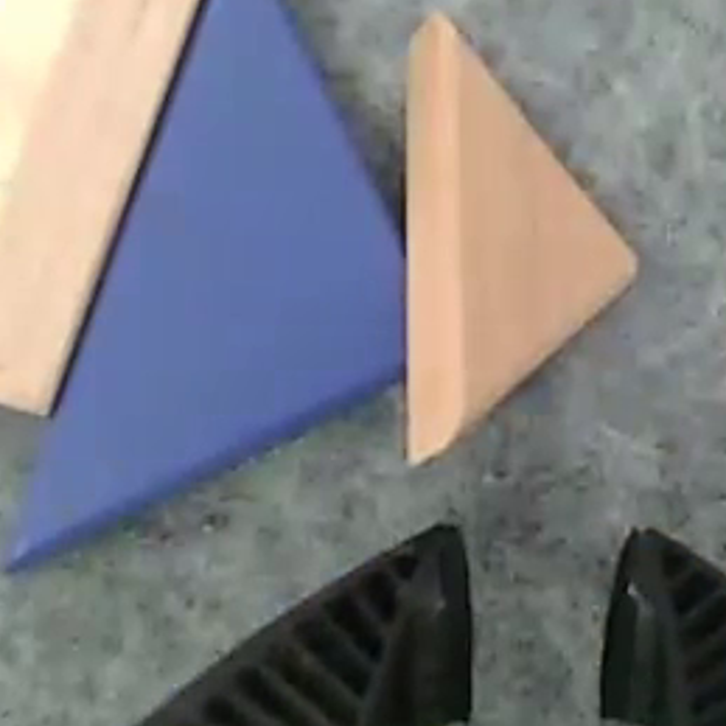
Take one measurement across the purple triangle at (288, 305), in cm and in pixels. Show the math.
Physical size: about 3.1 cm
Opposite edges: (113, 242), (405, 348)
Size in pixels = sqrt((405 - 113)^2 + (348 - 242)^2) = 311 px
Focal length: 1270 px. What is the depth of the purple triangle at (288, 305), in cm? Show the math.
Distance = focal length * physical size / size in pixels = 1270 * 3.1 / 311 = 12.7 cm
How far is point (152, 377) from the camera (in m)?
0.13
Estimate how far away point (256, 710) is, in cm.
10.2
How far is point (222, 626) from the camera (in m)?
0.13
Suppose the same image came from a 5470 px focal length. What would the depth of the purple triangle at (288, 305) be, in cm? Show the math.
Distance = focal length * physical size / size in pixels = 5470 * 3.1 / 311 = 54.5 cm
